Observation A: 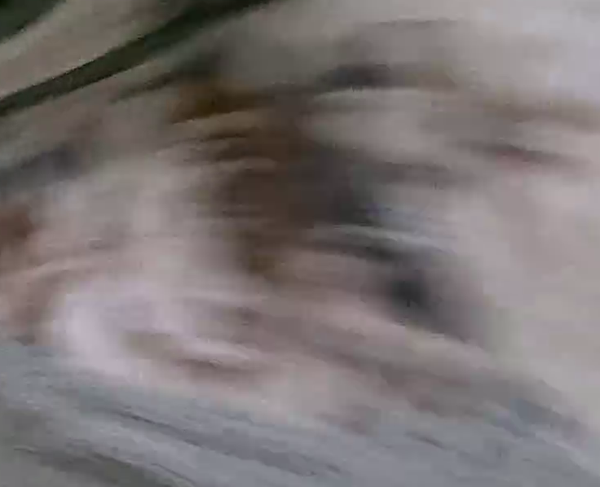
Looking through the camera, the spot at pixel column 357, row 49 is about 174 mm away.
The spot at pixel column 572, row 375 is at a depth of 136 mm.
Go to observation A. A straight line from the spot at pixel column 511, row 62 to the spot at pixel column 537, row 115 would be 21 mm long.
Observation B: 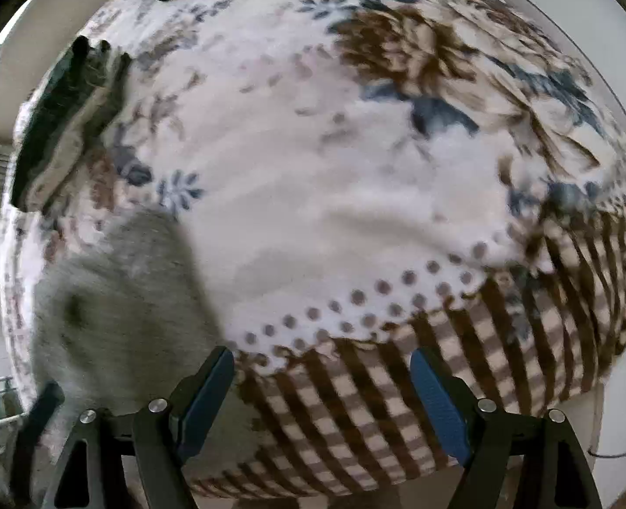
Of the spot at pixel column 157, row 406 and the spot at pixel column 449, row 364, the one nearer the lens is the spot at pixel column 157, row 406.
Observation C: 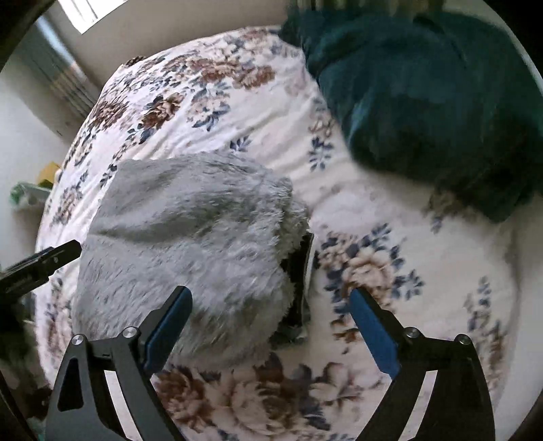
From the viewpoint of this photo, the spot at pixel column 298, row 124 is 346 mm away.
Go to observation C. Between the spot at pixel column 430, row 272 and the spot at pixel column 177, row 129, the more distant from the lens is the spot at pixel column 177, row 129.
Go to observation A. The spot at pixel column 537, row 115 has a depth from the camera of 153 mm.
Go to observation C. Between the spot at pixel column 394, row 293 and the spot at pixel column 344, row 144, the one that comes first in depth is the spot at pixel column 394, row 293.
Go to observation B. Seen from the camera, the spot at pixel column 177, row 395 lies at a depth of 73 mm.
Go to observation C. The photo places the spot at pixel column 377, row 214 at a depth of 287 mm.
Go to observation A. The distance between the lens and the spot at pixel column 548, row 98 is 153 mm.
